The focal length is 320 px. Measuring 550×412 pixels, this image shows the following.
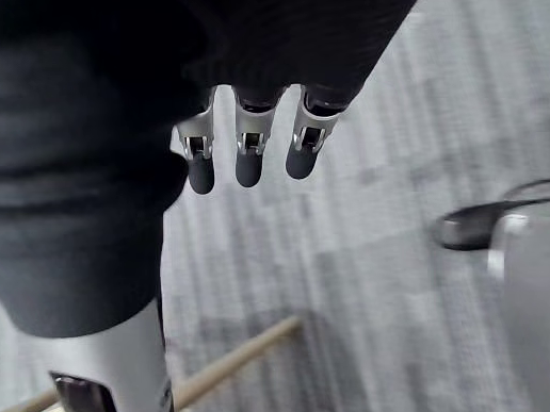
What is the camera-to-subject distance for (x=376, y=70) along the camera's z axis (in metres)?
0.615

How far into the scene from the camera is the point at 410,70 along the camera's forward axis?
0.590 m

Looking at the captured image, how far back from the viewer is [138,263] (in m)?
0.058

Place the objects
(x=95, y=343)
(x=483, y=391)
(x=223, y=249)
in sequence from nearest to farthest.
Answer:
(x=95, y=343), (x=483, y=391), (x=223, y=249)

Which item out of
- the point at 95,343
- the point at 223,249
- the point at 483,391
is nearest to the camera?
the point at 95,343

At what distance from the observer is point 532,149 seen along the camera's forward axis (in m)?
0.511

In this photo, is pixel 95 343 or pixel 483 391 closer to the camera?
pixel 95 343

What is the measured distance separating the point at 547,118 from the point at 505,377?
0.387m

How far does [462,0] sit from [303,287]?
0.559 meters

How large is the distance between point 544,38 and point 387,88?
21.8 cm

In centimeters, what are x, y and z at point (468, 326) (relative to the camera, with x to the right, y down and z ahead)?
(30.5, 19.2, 52.8)

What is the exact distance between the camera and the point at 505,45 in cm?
53.8

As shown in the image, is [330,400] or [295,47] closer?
[295,47]

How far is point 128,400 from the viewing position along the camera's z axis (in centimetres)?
6.6

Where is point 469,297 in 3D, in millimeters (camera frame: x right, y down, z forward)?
(305, 146, 530)

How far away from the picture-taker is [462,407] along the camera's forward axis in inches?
20.55

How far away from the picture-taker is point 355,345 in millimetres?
602

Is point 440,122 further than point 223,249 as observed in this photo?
No

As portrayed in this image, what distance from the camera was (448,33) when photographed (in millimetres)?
572

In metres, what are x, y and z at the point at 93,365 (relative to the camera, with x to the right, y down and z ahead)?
(-0.036, 0.032, 0.059)

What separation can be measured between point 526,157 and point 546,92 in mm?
96

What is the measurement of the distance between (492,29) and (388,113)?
184 mm
